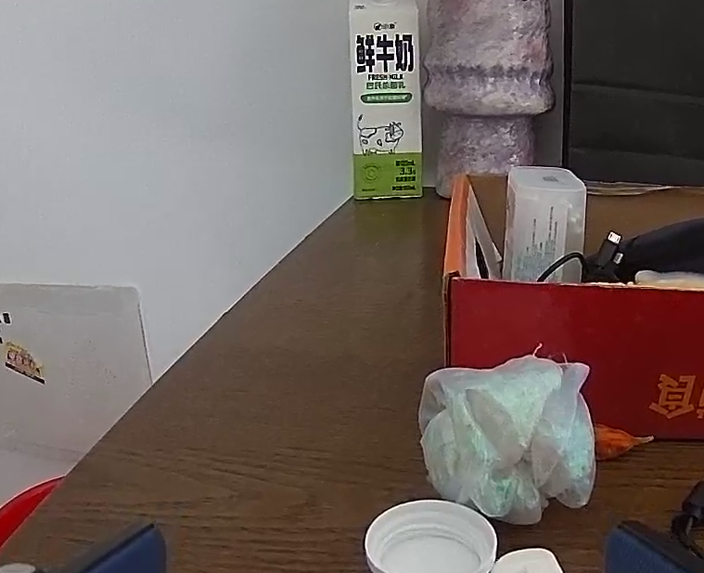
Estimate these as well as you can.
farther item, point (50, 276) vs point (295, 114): point (50, 276)
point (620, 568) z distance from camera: 121 millimeters
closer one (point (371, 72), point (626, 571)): point (626, 571)
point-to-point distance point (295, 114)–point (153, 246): 283 millimeters
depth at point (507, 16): 623 millimeters
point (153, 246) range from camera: 953 millimeters
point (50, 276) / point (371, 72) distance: 621 millimeters
